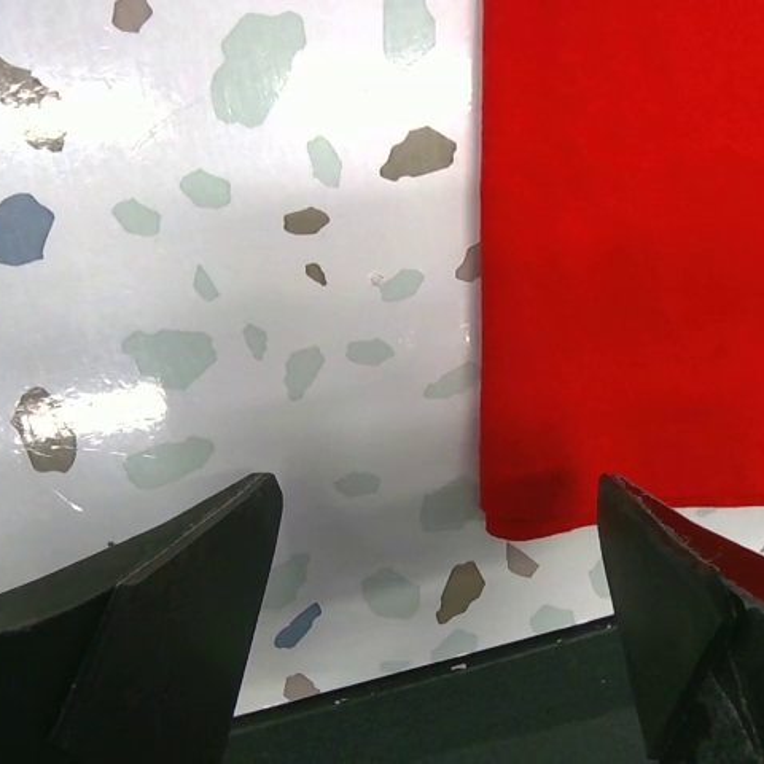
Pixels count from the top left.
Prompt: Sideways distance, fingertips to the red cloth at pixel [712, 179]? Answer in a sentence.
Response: Seen from the wrist camera, the red cloth at pixel [712, 179] is offset from the fingertips by 7.4 cm to the right.

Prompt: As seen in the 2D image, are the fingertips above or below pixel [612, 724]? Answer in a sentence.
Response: In the 2D image, the fingertips are above pixel [612, 724].

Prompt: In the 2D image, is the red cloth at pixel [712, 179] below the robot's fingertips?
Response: No.

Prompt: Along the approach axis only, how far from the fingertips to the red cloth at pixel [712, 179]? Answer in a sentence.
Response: Moving straight along its axis, the tool tip reaches the level of the red cloth at pixel [712, 179] after 7.2 cm.

